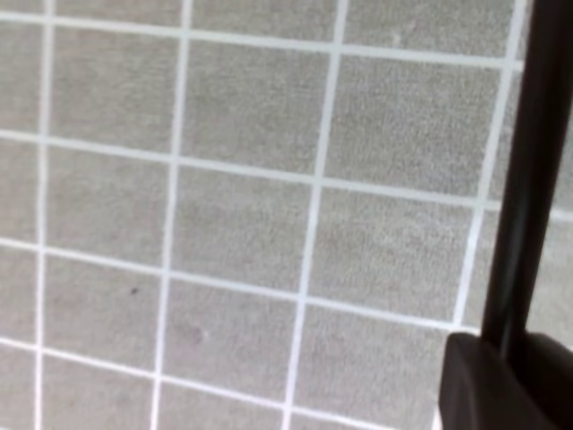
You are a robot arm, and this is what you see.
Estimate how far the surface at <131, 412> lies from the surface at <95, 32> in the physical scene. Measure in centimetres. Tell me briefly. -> I get 12.6 centimeters.
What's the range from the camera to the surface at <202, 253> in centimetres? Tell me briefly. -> It's roughly 17.8 centimeters from the lens.
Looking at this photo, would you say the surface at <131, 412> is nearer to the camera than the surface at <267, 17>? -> no
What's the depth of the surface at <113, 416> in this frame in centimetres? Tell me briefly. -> About 19.2 centimeters.
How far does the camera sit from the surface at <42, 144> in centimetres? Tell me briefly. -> 18.0 centimeters.
